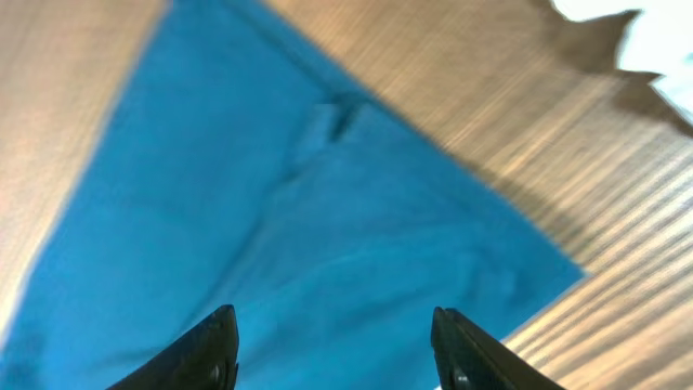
Input: Is the blue cloth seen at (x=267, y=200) right of the gripper or left of it?
1: right 2: left
Output: 2
Input: Determine if the end effector, advanced 7.5 centimetres along its pointing direction, would still be short of the blue cloth.
1: No 2: Yes
Output: 2
